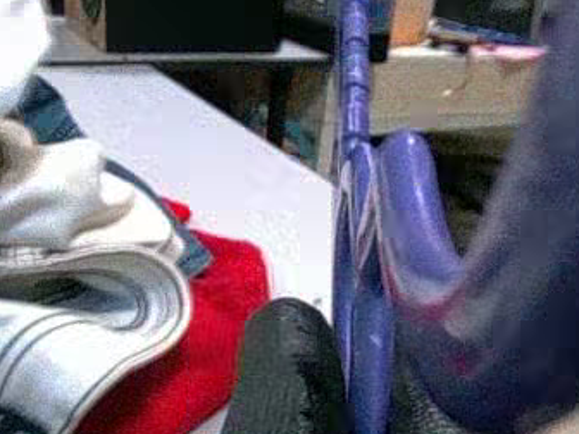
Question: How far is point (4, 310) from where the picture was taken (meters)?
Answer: The distance between the lens and point (4, 310) is 0.255 m.

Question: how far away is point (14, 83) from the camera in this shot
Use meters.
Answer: Point (14, 83) lies at roughly 0.247 m from the camera.

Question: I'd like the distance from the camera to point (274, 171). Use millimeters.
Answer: From the viewpoint of this photo, point (274, 171) is 554 mm away.

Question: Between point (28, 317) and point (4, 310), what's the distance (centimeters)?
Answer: A string stretched from point (28, 317) to point (4, 310) would measure 1.0 cm.

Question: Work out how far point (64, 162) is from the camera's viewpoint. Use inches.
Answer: The distance between the lens and point (64, 162) is 10.7 in.

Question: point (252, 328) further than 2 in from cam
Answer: Yes

